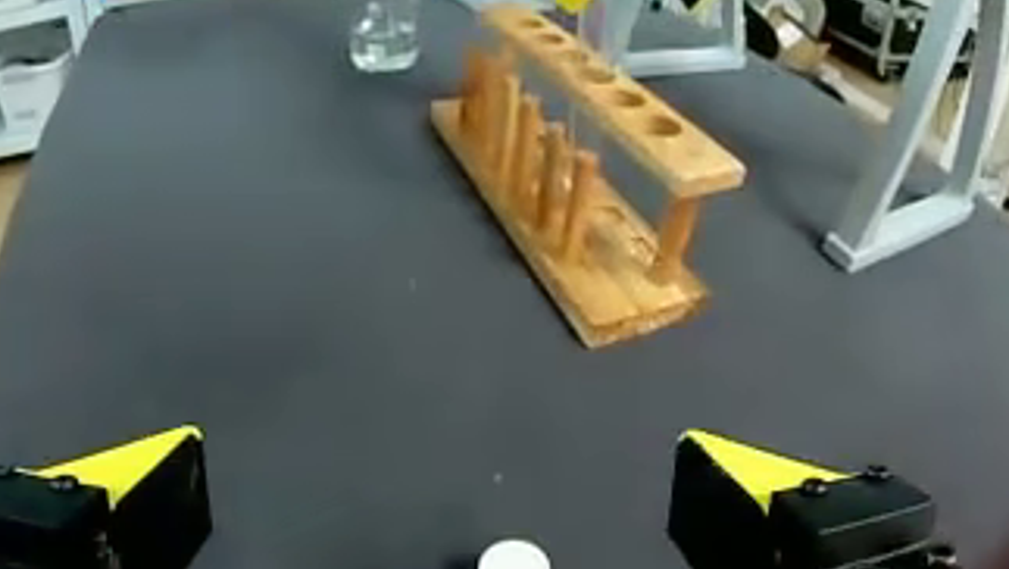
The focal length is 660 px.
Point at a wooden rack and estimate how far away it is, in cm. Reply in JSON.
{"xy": [613, 273], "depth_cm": 31.4}
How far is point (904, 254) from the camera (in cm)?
34.7
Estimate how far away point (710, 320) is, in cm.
30.6
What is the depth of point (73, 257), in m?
0.34
